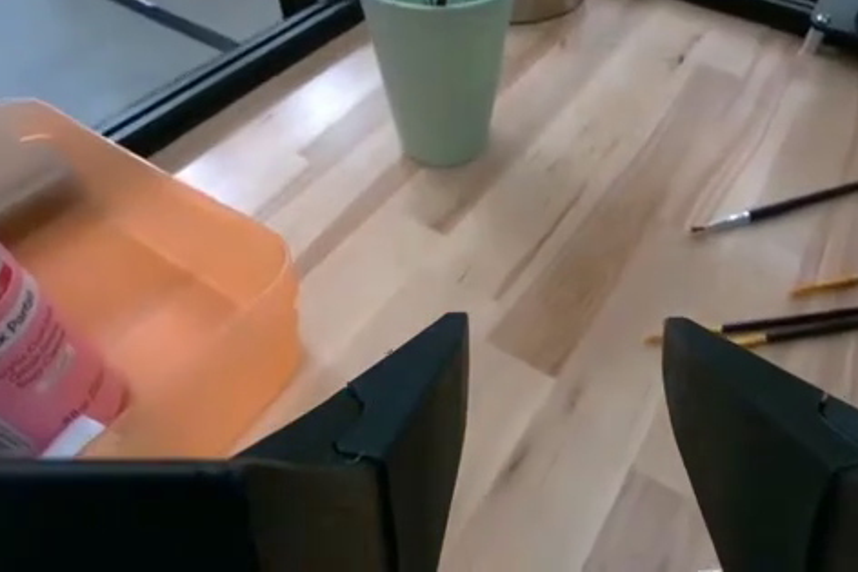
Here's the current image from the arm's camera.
### If you extend the line from the pale green cup through the pink bottle located at [22, 380] beyond the pink bottle located at [22, 380], does it keep heading left or right horizontally?
left

### Would it be false to say the pale green cup is to the left of the pink bottle located at [22, 380] from the camera's view?
yes

